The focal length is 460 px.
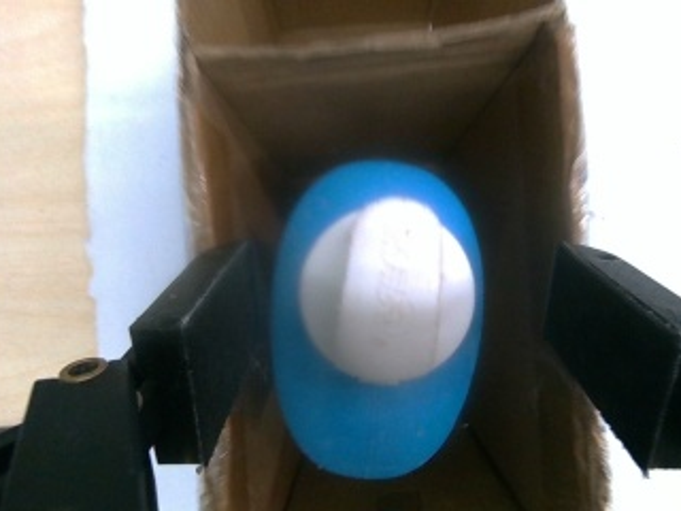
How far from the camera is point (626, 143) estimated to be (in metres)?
0.273

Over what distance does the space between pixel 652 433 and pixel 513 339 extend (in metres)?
0.088

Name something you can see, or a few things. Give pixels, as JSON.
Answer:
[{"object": "white cap", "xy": [377, 320]}]

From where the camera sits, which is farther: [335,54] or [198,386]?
[335,54]

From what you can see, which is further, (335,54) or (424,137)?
(424,137)

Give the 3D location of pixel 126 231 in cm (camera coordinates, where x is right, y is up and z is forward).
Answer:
(-13.3, 1.5, 29.3)

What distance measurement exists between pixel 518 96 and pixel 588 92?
0.581ft

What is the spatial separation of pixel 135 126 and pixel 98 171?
3.6cm

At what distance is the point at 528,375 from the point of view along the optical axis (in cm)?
14.6

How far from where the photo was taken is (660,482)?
261mm

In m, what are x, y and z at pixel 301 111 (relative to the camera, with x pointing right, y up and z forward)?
(-0.013, 0.047, 0.151)

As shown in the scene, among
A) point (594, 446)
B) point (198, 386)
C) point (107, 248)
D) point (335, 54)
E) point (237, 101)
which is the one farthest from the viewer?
point (107, 248)

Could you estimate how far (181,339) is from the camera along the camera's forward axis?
6.9cm

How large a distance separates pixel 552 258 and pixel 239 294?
0.072 m

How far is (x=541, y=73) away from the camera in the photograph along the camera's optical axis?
0.123 metres

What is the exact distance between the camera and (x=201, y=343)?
0.244 feet

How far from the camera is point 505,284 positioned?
15.9 centimetres

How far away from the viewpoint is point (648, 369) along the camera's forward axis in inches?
2.72
